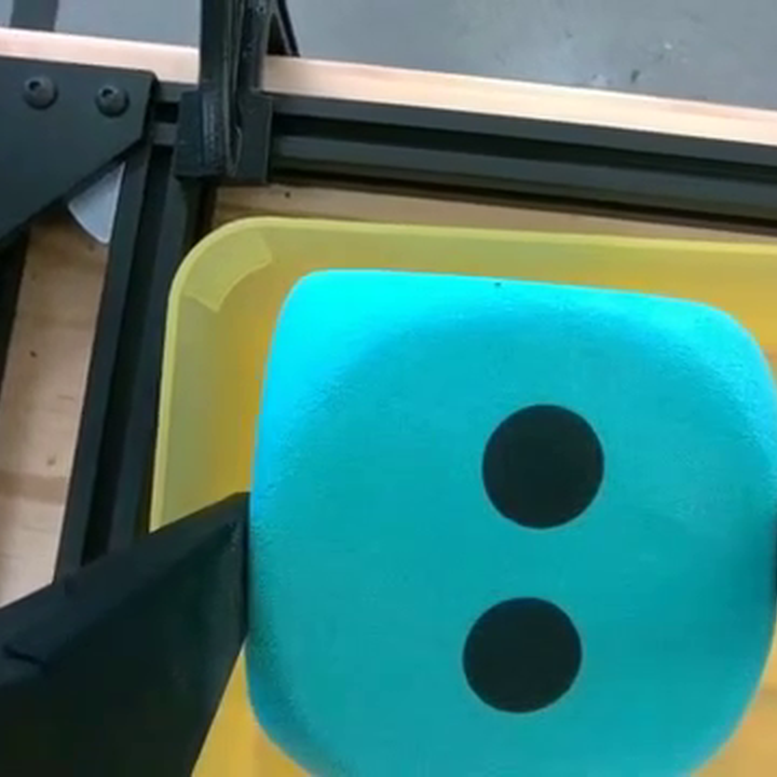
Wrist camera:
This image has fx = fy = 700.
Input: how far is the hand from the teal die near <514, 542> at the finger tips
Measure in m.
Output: 0.014
